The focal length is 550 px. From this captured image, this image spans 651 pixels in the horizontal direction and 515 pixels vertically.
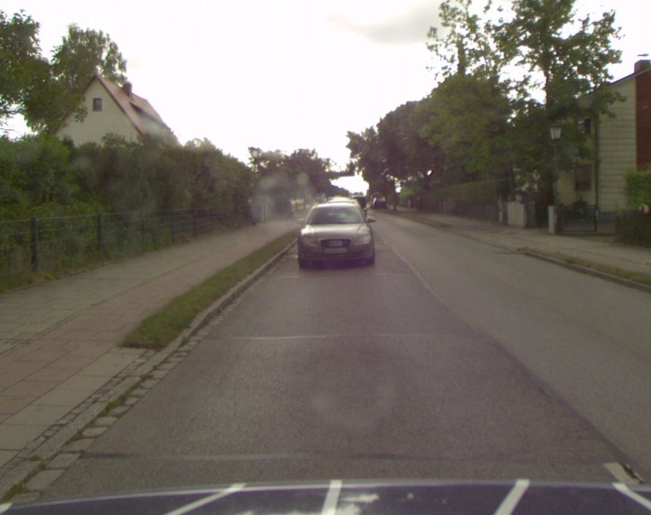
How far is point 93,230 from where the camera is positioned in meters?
12.3

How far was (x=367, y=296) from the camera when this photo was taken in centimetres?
939

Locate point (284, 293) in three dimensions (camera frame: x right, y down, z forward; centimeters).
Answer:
(-73, 62, 997)

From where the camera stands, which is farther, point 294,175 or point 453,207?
point 453,207

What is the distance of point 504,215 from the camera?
2798 cm

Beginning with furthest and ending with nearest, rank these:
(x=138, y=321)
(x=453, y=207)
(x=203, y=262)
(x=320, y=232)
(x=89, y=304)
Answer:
(x=453, y=207)
(x=203, y=262)
(x=320, y=232)
(x=89, y=304)
(x=138, y=321)

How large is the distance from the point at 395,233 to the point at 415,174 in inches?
1369

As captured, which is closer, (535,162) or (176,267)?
(176,267)

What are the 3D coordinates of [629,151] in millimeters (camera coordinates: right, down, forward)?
(15040, -5244, 26597)

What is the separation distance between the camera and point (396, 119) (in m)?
63.1

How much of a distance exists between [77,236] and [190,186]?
898 centimetres

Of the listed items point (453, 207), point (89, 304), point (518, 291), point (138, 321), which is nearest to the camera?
point (138, 321)

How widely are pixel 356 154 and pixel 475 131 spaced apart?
4171 centimetres

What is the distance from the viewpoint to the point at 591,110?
80.7 ft

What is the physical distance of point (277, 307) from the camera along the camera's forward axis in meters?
8.73

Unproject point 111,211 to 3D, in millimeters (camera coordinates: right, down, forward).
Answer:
(-5443, -1213, 14122)

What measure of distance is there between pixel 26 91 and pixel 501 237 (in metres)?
17.8

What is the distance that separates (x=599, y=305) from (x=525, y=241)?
11691 millimetres

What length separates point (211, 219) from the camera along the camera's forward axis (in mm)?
21996

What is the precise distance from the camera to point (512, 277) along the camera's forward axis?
36.6 ft

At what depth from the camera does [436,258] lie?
14.8 m

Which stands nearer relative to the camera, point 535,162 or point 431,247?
point 431,247

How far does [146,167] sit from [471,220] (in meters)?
21.4
